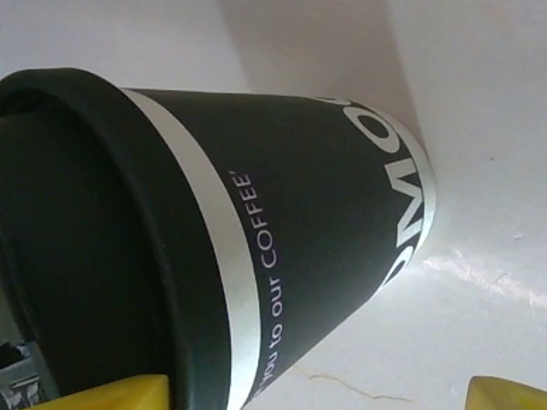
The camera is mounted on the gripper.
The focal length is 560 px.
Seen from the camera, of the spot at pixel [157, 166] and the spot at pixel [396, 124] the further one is the spot at pixel [396, 124].
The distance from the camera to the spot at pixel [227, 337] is 10.1 centimeters.
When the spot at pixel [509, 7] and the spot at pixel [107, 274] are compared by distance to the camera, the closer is the spot at pixel [107, 274].
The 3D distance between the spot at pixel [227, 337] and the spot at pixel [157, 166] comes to 3.3 centimeters.
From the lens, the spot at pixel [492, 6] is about 15.0 centimeters away.
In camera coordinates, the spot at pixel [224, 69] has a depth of 22.6 centimeters.
